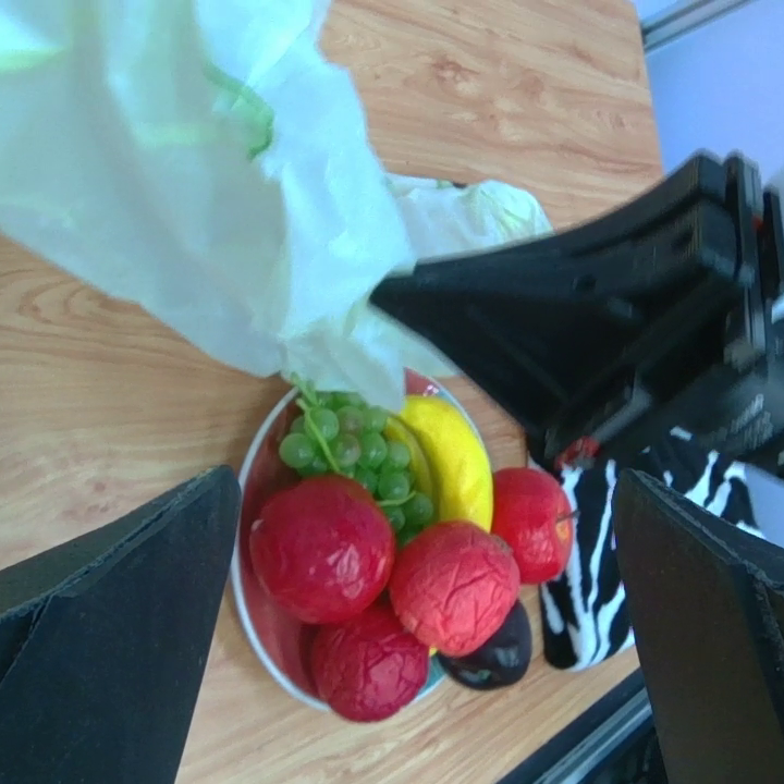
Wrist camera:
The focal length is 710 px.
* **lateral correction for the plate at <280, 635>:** left
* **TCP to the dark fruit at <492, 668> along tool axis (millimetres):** 68
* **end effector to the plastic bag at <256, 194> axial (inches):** 4.1
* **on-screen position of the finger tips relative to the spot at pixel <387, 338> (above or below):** below
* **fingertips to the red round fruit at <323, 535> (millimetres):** 209
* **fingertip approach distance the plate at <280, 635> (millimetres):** 66
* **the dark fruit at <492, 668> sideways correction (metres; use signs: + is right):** +0.039
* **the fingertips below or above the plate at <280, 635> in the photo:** above
